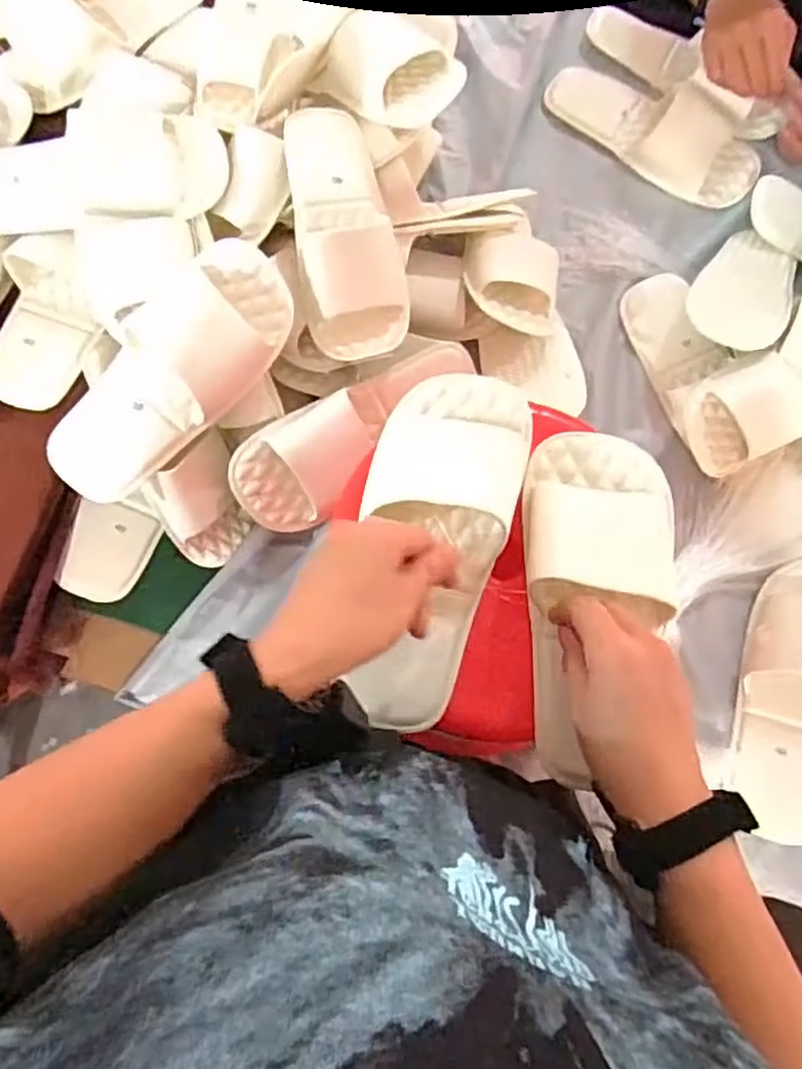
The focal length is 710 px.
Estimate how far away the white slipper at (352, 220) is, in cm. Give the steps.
Edge pixels: (328, 108), (366, 360)
Real span parallel to the image plane ≈ 24.2 cm
Span in the image = √((366 - 328)² + (360 - 108)²) = 255 px
Depth = focal length × real span / span in the image = 710 × 24.2 / 255 = 67.4 cm
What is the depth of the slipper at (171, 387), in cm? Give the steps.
Edge pixels: (62, 480), (276, 266)
Real span parallel to the image plane ≈ 26.8 cm
Span in the image = √((276 - 62)² + (480 - 266)²) = 303 px
Depth = focal length × real span / span in the image = 710 × 26.8 / 303 = 62.8 cm
